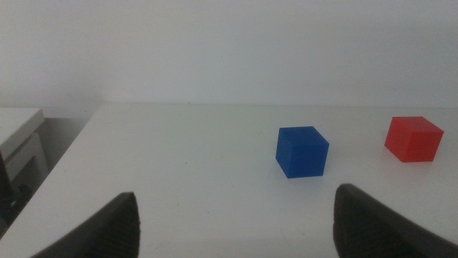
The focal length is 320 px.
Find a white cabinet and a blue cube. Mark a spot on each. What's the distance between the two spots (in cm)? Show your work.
White cabinet: at (21, 143), depth ≈ 56.8 cm
Blue cube: at (302, 151), depth ≈ 42.3 cm
Gap in the image plane ≈ 45.8 cm
Depth gap = 56.8 - 42.3 = 14.5 cm
Distance = sqrt(gap in the image plane^2 + depth gap^2) = sqrt(45.8^2 + 14.5^2) = 48.0 cm
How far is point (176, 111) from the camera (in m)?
0.64
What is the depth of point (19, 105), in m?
0.66
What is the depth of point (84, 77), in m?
0.64
